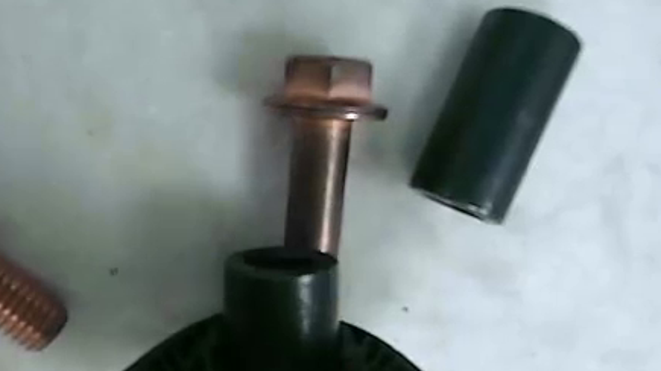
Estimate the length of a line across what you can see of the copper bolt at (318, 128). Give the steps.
True size ≈ 3.2 cm
Edges: (284, 229), (343, 58)
Apparent size = √((343 − 284)² + (229 − 58)²) = 181 px
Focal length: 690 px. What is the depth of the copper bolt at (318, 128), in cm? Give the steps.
Distance from the camera = focal length × true size / apparent size = 690 × 3.2 / 181 = 12.2 cm
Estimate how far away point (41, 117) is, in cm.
11.1
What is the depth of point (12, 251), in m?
0.114
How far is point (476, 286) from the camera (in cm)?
13.8
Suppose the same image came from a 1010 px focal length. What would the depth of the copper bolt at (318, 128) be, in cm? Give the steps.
Distance from the camera = focal length × true size / apparent size = 1010 × 3.2 / 181 = 17.9 cm
